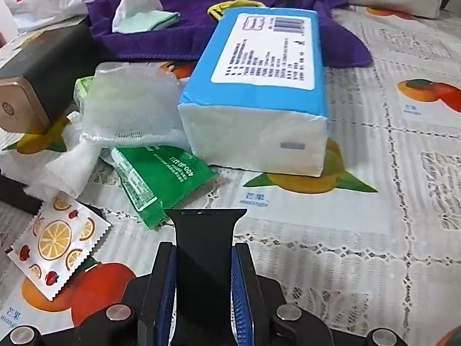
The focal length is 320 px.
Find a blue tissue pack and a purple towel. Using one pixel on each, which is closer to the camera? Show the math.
Blue tissue pack: pixel (252, 101), depth ≈ 17.6 cm
Purple towel: pixel (184, 41), depth ≈ 31.4 cm
Depths: 17.6 < 31.4
Answer: blue tissue pack
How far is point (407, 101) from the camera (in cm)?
24.2
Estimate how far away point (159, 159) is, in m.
0.220
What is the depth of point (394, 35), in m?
0.336
